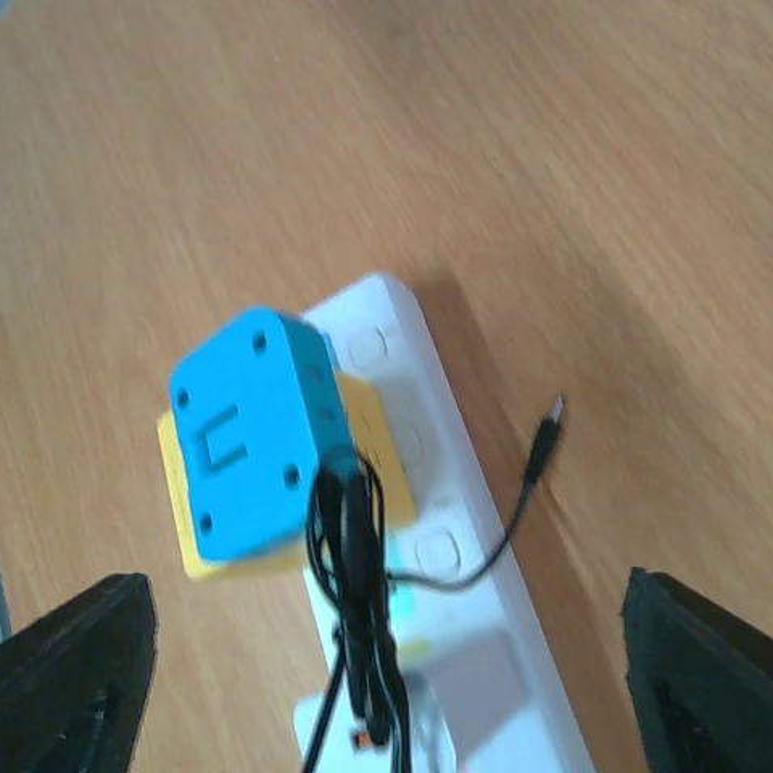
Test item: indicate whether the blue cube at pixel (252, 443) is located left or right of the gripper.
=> left
